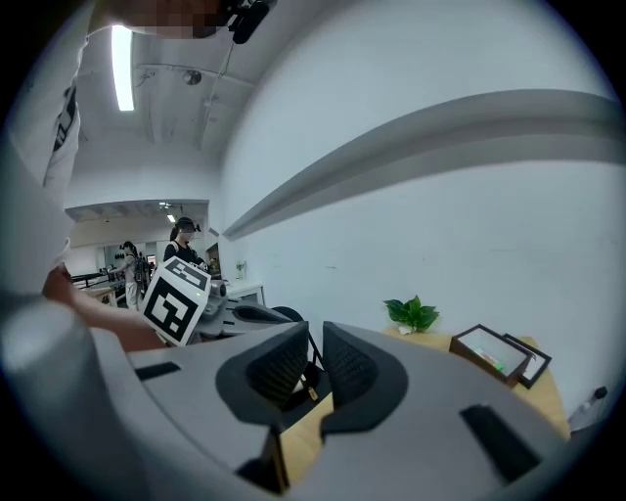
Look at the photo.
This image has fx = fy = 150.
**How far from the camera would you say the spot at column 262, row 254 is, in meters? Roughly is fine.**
1.55

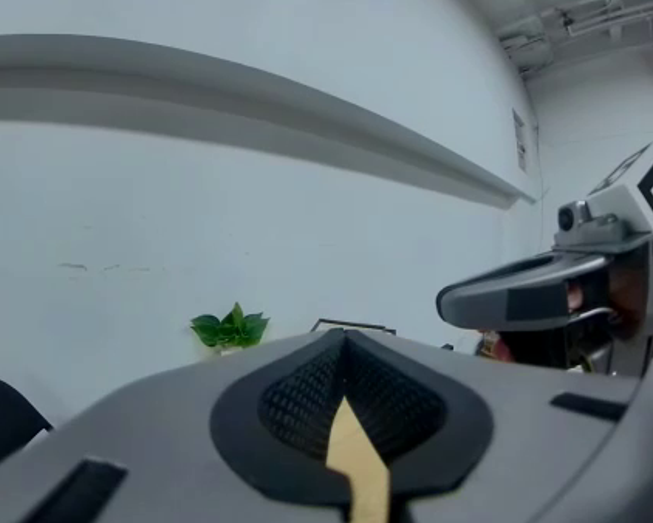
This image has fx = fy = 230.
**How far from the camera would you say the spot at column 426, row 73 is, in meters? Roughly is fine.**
0.77

